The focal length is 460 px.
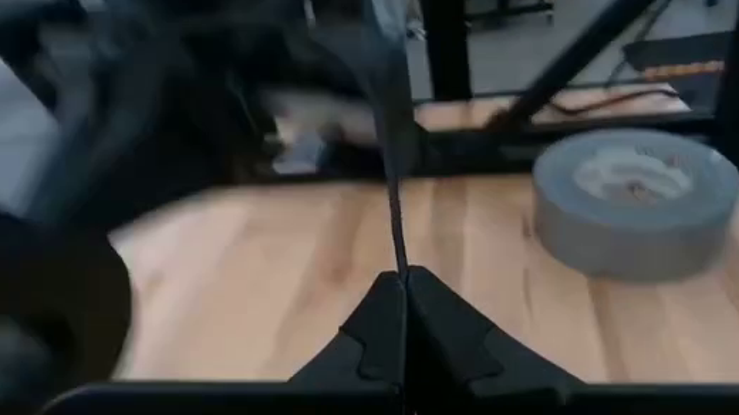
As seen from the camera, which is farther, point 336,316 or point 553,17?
point 553,17

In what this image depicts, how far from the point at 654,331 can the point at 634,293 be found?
0.110 feet

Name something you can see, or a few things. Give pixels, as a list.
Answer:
- cord [397,206]

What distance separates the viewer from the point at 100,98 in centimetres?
15.1

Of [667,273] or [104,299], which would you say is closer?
[104,299]

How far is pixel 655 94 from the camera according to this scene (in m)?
0.53

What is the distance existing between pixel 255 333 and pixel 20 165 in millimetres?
3202

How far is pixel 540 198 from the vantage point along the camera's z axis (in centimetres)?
35.8

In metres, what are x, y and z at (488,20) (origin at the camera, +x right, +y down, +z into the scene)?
(0.892, -1.407, 3.475)

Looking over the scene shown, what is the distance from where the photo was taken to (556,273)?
0.35 meters

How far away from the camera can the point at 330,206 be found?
0.48 m

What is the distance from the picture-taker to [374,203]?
468mm

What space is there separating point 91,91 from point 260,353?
0.24 metres

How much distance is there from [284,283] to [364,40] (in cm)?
29.8

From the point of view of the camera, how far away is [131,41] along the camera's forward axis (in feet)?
0.52

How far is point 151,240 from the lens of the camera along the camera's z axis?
0.50m

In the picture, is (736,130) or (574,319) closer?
(574,319)

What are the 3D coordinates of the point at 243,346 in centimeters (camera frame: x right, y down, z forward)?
(-9.6, 10.5, 34.7)
